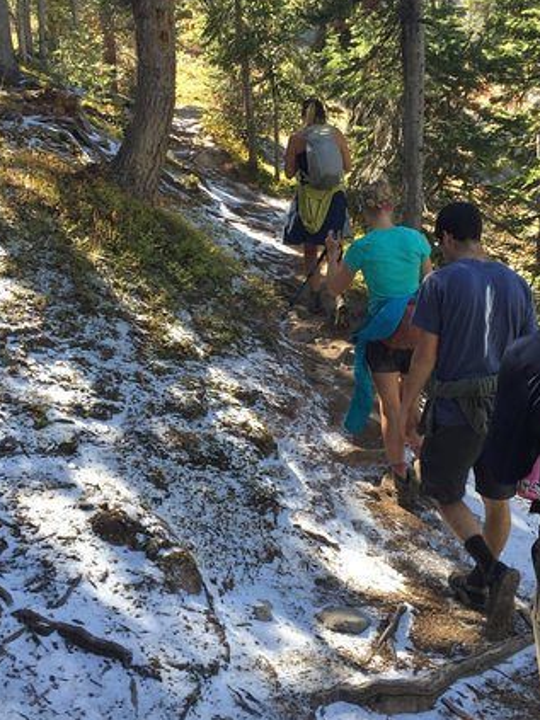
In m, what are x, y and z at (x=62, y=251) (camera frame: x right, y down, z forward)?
(-2.25, -1.18, 8.02)

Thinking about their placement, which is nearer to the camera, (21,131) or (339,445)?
(339,445)

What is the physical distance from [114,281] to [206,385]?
6.35ft

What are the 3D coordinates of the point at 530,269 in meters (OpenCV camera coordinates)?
(5.35, -1.85, 15.25)

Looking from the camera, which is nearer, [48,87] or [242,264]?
[242,264]

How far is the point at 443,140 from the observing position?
13.4 meters

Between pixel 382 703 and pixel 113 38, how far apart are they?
1110 inches

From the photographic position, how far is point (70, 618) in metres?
3.85

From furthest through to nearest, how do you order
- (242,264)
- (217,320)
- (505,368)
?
(242,264), (217,320), (505,368)

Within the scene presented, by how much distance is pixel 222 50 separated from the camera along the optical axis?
1721 centimetres

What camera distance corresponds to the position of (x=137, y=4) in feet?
31.4

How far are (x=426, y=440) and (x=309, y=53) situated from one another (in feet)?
54.3

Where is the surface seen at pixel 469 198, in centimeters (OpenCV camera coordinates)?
(403, -327, 1502)

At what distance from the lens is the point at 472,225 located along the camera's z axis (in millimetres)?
4459

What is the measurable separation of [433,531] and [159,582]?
7.89 ft

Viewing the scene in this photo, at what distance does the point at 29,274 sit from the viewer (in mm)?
7456

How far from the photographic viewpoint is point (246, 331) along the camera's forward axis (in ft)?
27.3

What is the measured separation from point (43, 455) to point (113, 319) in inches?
95.4

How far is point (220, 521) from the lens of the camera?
201 inches

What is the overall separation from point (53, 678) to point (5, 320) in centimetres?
387

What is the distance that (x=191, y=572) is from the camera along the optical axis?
4.51m

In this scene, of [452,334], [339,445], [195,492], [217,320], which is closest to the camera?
[452,334]

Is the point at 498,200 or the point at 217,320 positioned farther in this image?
the point at 498,200
